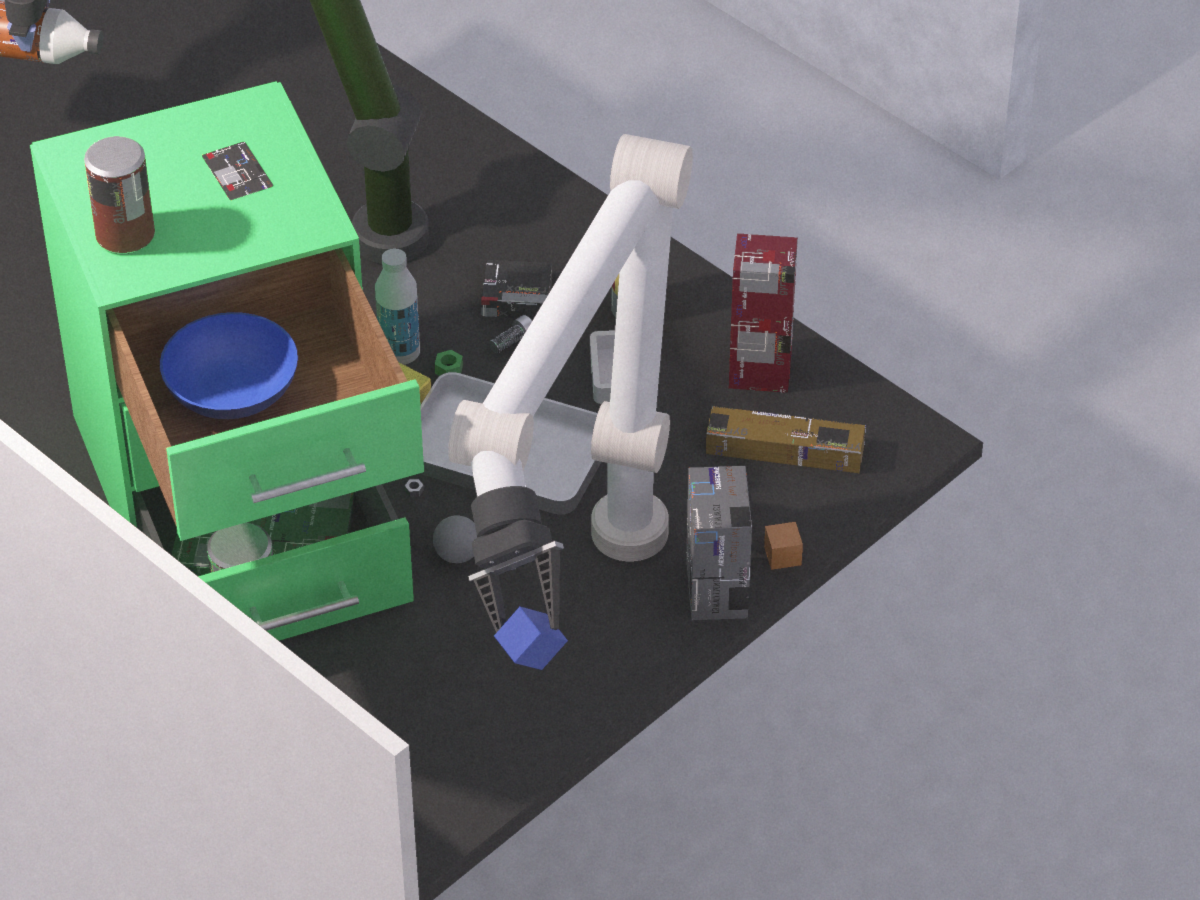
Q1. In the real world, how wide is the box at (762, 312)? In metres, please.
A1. 0.08 metres.

